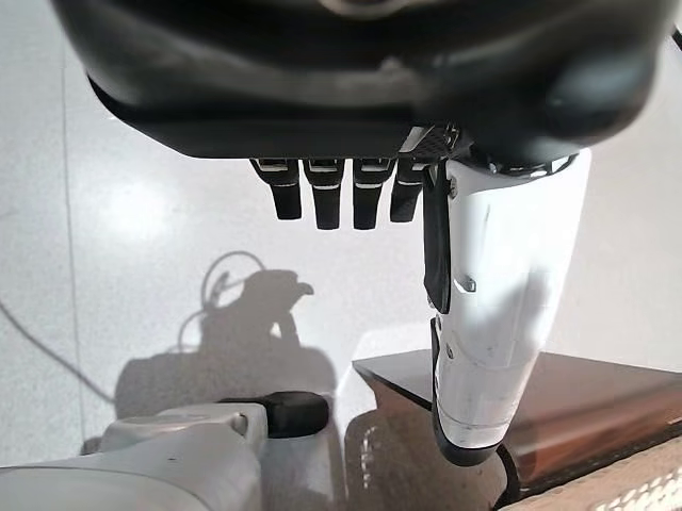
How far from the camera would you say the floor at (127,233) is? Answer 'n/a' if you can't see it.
55.2 cm
